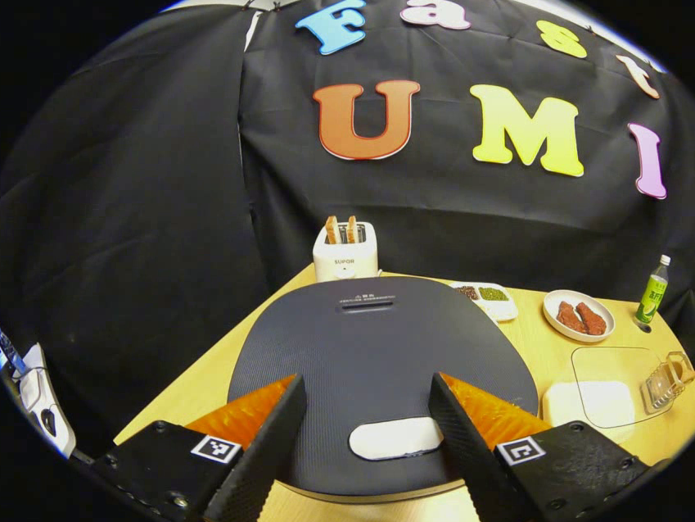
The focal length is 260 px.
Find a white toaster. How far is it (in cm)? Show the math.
Position in the image: (345, 255)
Edges: (312, 253), (376, 248)
Size in the image = sqrt((376 - 312)**2 + (253 - 248)**2) = 64 px
True size ~ 11.9 cm
Distance from the camera = focal length * true size / size in the image = 260 * 11.9 / 64 = 48.3 cm
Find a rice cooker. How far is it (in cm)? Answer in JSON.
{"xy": [381, 365], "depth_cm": 16.4}
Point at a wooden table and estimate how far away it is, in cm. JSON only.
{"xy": [577, 365], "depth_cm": 35.2}
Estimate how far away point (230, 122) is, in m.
0.58
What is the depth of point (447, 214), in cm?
66.8
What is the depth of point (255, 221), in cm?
78.3
